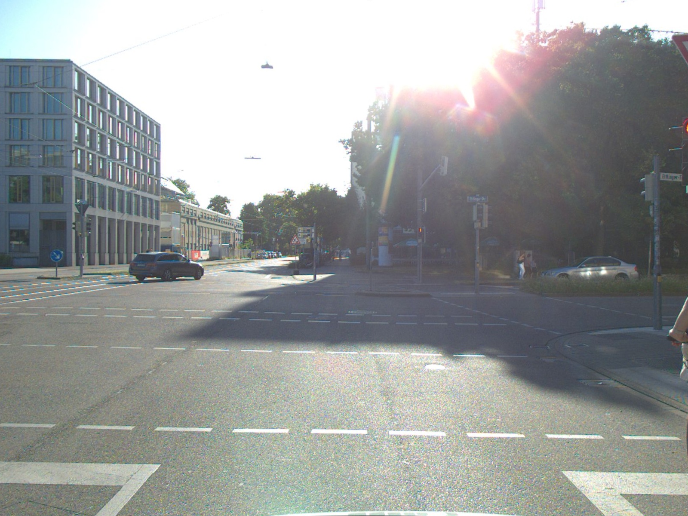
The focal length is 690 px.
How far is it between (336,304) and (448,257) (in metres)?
52.2

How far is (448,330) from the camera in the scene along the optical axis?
1493 centimetres

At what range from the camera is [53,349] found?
11.1 m

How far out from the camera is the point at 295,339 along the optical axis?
1291 centimetres

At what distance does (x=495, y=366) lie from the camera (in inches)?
403

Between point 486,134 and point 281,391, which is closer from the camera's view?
point 281,391

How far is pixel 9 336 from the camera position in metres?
12.6

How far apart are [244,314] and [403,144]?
33215 millimetres

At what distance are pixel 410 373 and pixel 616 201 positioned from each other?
3700cm

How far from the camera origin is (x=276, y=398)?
768 centimetres

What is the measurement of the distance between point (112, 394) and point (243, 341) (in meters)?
4.82

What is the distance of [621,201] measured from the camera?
42.4m

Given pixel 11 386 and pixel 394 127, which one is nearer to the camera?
pixel 11 386

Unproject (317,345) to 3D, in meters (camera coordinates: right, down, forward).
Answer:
(-0.46, 1.46, 12.06)

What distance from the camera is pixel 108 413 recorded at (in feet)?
22.5

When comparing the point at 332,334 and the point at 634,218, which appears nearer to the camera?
the point at 332,334

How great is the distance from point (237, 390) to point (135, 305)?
41.1 ft

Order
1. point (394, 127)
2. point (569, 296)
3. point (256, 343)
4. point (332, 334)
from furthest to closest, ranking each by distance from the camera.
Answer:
point (394, 127) > point (569, 296) > point (332, 334) > point (256, 343)

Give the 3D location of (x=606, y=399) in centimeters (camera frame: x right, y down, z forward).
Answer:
(300, 154, 785)

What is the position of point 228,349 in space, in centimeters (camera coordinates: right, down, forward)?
(-188, 142, 1136)

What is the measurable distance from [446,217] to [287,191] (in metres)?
35.0

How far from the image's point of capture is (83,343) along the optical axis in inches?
465

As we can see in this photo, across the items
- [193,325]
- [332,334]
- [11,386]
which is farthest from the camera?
[193,325]
